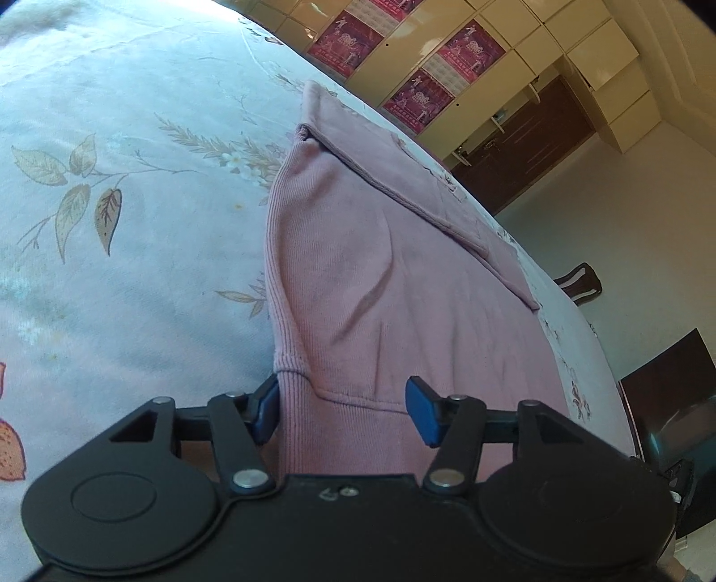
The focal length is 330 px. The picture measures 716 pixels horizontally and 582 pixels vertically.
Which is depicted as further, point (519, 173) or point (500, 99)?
point (519, 173)

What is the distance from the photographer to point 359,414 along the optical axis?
169mm

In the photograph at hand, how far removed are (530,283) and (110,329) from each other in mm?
755

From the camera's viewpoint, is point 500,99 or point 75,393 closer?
point 75,393

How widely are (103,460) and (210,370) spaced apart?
78 millimetres

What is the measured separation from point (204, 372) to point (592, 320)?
9.501 ft

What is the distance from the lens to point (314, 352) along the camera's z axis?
0.564ft

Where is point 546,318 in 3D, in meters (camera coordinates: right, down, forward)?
(0.407, 0.026, 0.609)

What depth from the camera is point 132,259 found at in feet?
0.433

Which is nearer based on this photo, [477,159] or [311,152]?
[311,152]

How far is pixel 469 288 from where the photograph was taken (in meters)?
0.375

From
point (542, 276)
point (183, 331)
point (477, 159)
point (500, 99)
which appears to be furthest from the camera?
point (477, 159)

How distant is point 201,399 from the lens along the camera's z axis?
0.122 meters

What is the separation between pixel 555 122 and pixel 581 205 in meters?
0.904

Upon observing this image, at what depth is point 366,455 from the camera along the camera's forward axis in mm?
158

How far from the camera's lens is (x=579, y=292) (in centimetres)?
236.8

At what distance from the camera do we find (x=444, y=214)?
448 mm

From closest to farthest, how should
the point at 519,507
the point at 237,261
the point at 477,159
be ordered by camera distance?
the point at 519,507, the point at 237,261, the point at 477,159

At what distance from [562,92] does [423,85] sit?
1579 mm

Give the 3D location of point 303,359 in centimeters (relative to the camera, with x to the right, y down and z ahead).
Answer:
(-2.0, 2.3, 14.1)

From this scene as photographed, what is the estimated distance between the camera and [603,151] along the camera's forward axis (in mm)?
2471

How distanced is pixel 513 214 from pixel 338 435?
3.887m

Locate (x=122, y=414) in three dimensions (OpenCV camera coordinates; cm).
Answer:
(-8.3, 4.0, 9.7)
